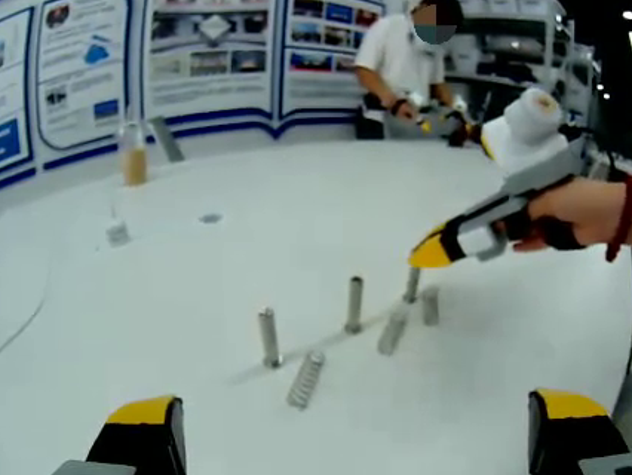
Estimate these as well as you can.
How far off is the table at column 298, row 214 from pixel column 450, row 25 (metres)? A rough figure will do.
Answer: 1.30 metres
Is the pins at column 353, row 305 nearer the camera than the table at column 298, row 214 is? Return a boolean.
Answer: True
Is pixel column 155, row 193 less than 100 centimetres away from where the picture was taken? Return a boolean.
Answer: True
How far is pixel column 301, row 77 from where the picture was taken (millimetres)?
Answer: 2241 millimetres
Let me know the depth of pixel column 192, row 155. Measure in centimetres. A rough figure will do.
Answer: 209 centimetres
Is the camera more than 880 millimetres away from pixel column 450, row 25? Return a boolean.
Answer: True
